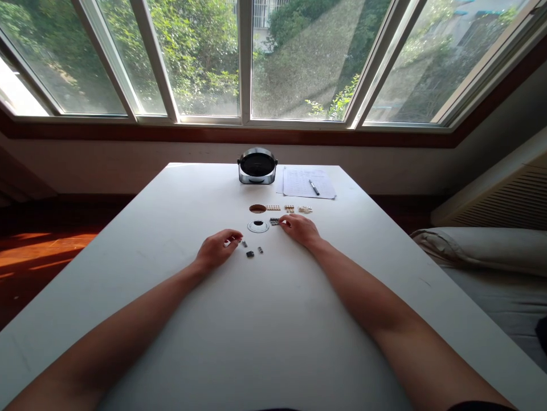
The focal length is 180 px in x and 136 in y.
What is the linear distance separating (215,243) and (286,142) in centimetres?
150.8

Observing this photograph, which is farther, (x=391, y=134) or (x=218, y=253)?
(x=391, y=134)

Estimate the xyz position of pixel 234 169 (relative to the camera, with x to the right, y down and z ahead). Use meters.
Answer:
(-0.204, -0.246, 0.886)

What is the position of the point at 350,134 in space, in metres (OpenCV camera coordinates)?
(0.615, -0.758, 1.492)

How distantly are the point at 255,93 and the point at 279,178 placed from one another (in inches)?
30.29

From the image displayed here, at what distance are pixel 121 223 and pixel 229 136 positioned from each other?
120.1cm

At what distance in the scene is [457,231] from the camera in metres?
0.97

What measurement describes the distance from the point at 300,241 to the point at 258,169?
15.75 inches

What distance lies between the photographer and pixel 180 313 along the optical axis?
327mm

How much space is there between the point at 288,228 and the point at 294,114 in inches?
43.61

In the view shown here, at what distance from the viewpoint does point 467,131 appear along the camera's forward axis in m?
1.46

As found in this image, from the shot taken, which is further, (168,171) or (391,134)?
(391,134)

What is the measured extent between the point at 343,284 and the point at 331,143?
64.84 inches

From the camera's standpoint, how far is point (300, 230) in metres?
0.48

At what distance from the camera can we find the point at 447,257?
981 mm

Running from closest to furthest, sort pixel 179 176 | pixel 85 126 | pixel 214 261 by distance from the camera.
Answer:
pixel 214 261
pixel 179 176
pixel 85 126

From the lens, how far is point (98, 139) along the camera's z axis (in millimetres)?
1204

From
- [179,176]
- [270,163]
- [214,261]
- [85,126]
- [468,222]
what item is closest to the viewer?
[214,261]

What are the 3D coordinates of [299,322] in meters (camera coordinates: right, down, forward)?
(0.047, 0.294, 0.345)

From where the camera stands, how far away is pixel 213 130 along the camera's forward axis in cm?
127.6

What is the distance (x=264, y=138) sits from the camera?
1466mm

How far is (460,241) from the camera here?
3.141 feet
